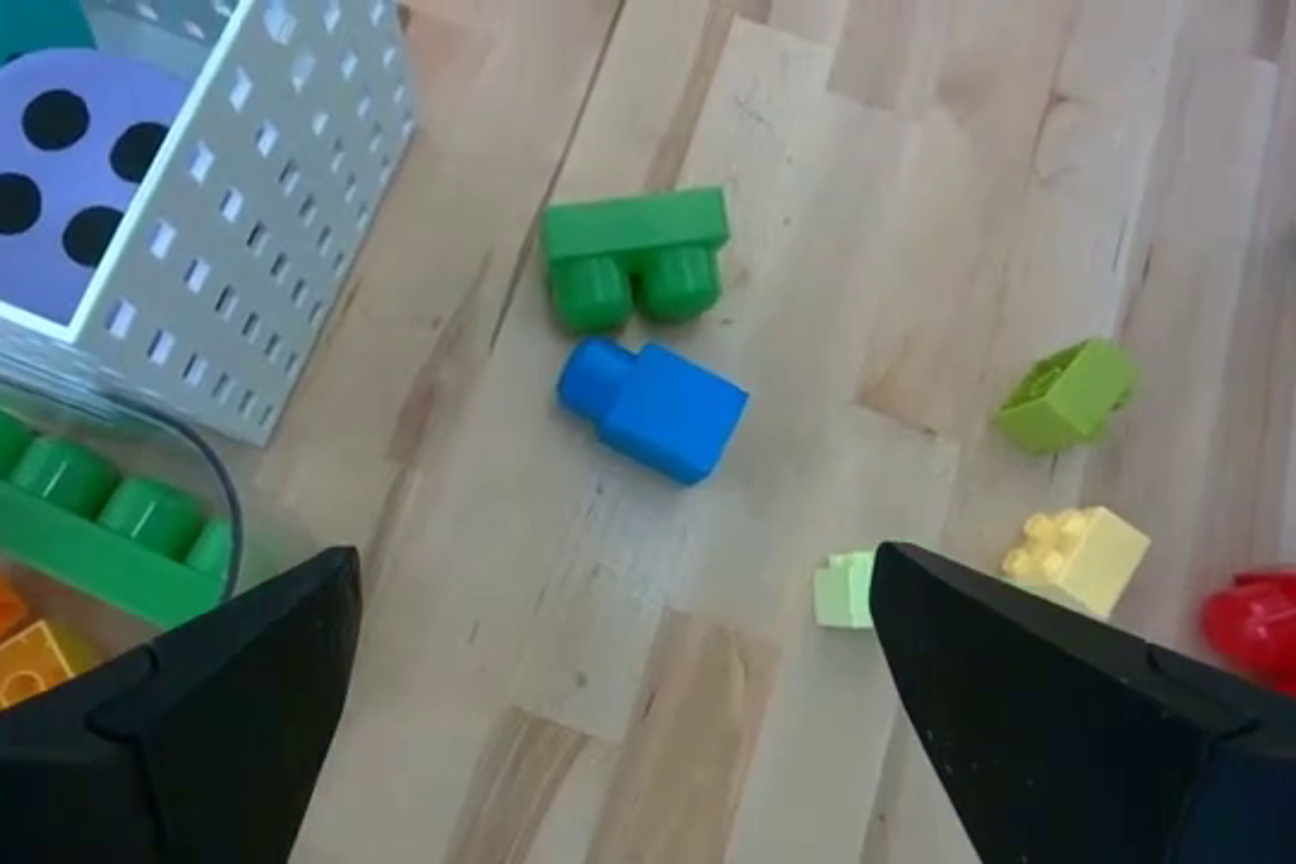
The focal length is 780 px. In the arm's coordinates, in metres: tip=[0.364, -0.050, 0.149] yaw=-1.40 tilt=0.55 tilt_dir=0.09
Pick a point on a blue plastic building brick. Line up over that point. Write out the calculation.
Blue plastic building brick: at (661, 406)
Where the gripper would land: (562, 589)
Error right in the image ~ 0.030 m
Error up in the image ~ 0.057 m
Image right, in the arm's axes = (cos(yaw), sin(yaw)) = (cos(-1.40), sin(-1.40)) = (0.170, -0.985)
Image up, in the arm's axes = (-sin(yaw), cos(yaw)) = (0.985, 0.170)
Move = error right * image right + error up * image up = 0.030 * (0.170, -0.985) + 0.057 * (0.985, 0.170) = (0.061, -0.020) m
Target = tip + move = (0.364, -0.050) + (0.061, -0.020) = (0.425, -0.070) m
Distance to move = sqrt(0.061**2 + (-0.020)**2) = 0.064 m
Lined up before moving (within 0.02 m)? 0.064 >= 0.02, so no
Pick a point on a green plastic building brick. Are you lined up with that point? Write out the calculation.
Green plastic building brick: at (630, 248)
Where the gripper would land: (562, 589)
Error right in the image ~ 0.021 m
Error up in the image ~ 0.112 m
Image right, in the arm's axes = (cos(yaw), sin(yaw)) = (cos(-1.40), sin(-1.40)) = (0.170, -0.985)
Image up, in the arm's axes = (-sin(yaw), cos(yaw)) = (0.985, 0.170)
Move = error right * image right + error up * image up = 0.021 * (0.170, -0.985) + 0.112 * (0.985, 0.170) = (0.114, -0.002) m
Target = tip + move = (0.364, -0.050) + (0.114, -0.002) = (0.478, -0.052) m
Distance to move = sqrt(0.114**2 + (-0.002)**2) = 0.114 m
Lined up (within 0.02 m)? 0.114 >= 0.02, so no
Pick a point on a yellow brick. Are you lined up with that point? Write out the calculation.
Yellow brick: at (1071, 562)
Where the gripper would land: (562, 589)
Error right in the image ~ 0.162 m
Error up in the image ~ 0.008 m
Image right, in the arm's axes = (cos(yaw), sin(yaw)) = (cos(-1.40), sin(-1.40)) = (0.170, -0.985)
Image up, in the arm's axes = (-sin(yaw), cos(yaw)) = (0.985, 0.170)
Move = error right * image right + error up * image up = 0.162 * (0.170, -0.985) + 0.008 * (0.985, 0.170) = (0.035, -0.158) m
Target = tip + move = (0.364, -0.050) + (0.035, -0.158) = (0.399, -0.208) m
Distance to move = sqrt(0.035**2 + (-0.158)**2) = 0.162 m
Lined up (within 0.02 m)? 0.162 >= 0.02, so no
